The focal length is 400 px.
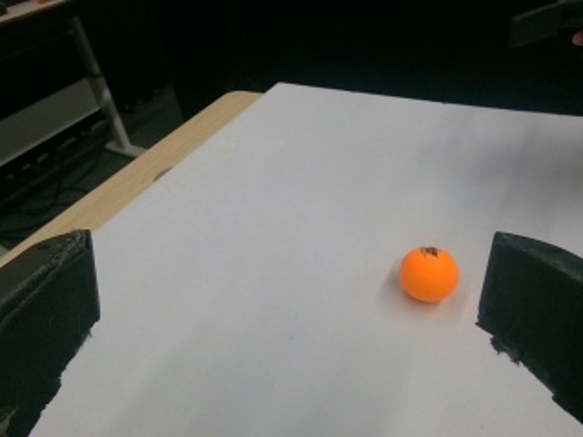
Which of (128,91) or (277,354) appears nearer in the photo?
(277,354)

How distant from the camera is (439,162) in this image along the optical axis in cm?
43.8

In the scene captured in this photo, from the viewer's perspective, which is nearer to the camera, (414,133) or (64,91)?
(414,133)

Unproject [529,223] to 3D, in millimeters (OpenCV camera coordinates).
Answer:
(204, 4, 361)

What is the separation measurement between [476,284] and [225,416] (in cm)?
21.0

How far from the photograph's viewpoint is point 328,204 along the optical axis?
40.3cm

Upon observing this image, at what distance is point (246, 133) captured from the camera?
0.52 meters

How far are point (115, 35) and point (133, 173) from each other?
1.94 m

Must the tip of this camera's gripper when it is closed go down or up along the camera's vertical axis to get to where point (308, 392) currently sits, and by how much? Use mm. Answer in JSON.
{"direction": "down", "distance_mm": 107}

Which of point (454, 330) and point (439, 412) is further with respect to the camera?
point (454, 330)

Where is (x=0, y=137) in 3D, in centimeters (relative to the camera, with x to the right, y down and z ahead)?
(-116.2, -32.5, 147.0)

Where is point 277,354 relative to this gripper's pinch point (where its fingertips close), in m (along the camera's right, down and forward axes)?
(-0.009, 0.090, 0.170)

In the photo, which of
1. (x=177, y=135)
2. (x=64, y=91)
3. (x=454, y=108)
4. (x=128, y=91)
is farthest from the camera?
(x=128, y=91)

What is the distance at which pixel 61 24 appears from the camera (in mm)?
1573

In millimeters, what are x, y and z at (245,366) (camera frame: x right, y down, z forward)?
(-33, 105, 277)

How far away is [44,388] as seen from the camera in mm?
61

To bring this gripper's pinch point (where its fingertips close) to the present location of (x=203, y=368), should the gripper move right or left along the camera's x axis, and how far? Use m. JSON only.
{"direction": "left", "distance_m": 0.062}

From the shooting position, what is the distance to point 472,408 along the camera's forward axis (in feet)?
0.81

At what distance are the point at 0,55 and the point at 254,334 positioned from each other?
1751 mm

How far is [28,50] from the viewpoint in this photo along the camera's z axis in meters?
1.50

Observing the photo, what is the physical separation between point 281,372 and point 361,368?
2.14 inches

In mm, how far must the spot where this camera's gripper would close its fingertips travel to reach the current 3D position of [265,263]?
240

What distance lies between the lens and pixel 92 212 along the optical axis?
45.7 cm

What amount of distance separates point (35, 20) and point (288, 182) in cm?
99.1

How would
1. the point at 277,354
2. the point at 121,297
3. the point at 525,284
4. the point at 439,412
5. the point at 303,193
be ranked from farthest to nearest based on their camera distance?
1. the point at 303,193
2. the point at 121,297
3. the point at 277,354
4. the point at 439,412
5. the point at 525,284

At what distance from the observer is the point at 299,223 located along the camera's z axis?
385mm
